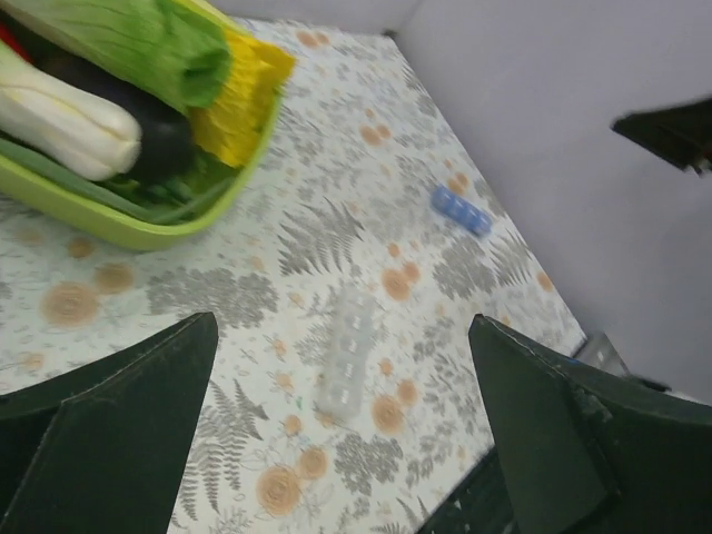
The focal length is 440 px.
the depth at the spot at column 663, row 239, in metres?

0.70 metres

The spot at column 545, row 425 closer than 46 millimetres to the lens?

no

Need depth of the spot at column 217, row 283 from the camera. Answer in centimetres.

44 centimetres

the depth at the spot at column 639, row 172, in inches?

28 inches

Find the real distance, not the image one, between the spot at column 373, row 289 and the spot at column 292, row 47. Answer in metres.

0.42 metres

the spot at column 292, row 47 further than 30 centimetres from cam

yes

